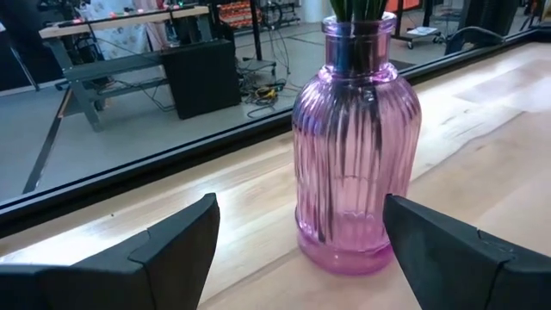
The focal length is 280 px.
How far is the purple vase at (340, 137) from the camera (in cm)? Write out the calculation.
True span ≈ 6.1 cm
Edges: (294, 137), (417, 137)
Apparent span = 417 − 294 = 123 px
Distance = focal length × true span ÷ apparent span = 280 × 6.1 ÷ 123 = 13.9 cm
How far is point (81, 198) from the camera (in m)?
0.231
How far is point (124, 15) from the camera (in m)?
2.252
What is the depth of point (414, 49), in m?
3.511
